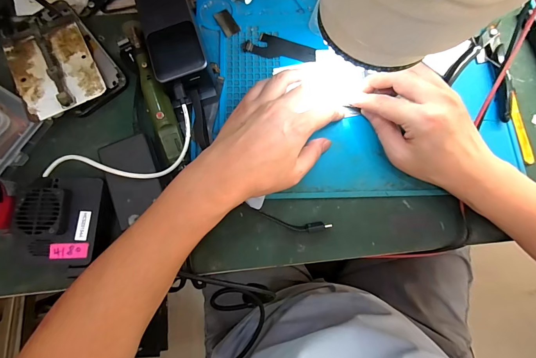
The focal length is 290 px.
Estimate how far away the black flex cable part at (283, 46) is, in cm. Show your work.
Edge pixels: (243, 42), (315, 57)
Physical size ≈ 8.7 cm
Apparent size = √((315 − 243)² + (57 − 42)²) = 74 px
Distance from the camera = focal length × physical size / apparent size = 290 × 8.7 / 74 = 34.1 cm
